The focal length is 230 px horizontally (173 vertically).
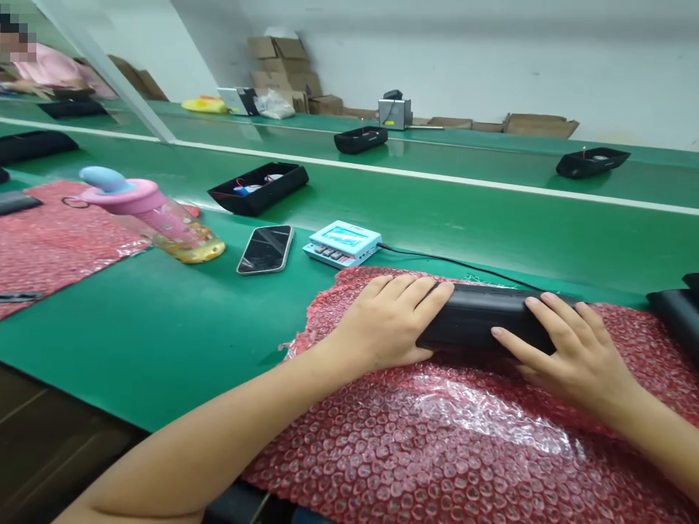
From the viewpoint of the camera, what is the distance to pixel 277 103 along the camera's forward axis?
1.42 metres

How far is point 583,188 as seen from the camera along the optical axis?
23.51 inches

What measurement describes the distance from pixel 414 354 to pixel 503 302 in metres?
0.11

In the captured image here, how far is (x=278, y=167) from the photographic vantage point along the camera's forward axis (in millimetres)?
672

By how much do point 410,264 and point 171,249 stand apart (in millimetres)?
393

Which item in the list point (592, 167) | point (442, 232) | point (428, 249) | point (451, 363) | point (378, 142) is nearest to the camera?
point (451, 363)

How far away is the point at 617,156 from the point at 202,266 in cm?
115.1

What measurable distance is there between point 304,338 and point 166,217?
1.023 ft

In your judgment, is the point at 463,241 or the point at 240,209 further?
the point at 240,209

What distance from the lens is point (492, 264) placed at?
36.9cm

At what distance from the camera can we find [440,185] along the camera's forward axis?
1.918ft

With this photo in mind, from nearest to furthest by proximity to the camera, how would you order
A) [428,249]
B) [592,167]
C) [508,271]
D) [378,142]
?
[508,271] < [428,249] < [592,167] < [378,142]

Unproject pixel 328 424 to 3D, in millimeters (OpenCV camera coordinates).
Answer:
(-19, 218, 247)

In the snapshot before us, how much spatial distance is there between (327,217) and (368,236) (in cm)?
20.5

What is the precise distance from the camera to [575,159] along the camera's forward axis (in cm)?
52.5

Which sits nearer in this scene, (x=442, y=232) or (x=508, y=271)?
(x=508, y=271)

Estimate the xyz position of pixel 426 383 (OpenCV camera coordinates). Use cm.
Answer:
(8.7, 18.4, 24.9)

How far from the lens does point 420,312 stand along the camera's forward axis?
19.8 cm

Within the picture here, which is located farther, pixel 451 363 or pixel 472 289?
pixel 451 363

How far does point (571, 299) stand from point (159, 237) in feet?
2.20

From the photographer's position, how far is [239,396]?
21.6cm

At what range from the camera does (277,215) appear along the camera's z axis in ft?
1.98

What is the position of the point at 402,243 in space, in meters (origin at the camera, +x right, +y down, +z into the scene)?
(0.109, -0.051, 0.463)
